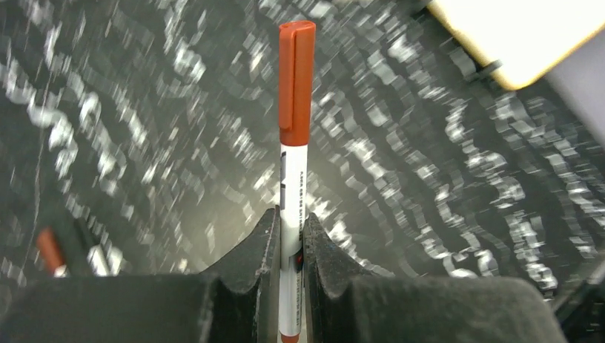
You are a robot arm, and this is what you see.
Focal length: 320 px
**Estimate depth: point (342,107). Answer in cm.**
roughly 44.7 centimeters

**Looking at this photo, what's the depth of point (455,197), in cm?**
roughly 44.8 centimeters

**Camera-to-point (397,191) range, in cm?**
roughly 42.9 centimeters

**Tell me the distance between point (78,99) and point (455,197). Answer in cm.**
roughly 49.7 centimeters

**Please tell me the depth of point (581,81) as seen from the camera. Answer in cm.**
roughly 56.8 centimeters

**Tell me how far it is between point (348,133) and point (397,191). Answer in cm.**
roughly 10.2 centimeters

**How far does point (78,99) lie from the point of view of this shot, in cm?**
roughly 36.7 centimeters

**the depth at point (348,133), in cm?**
roughly 43.7 centimeters

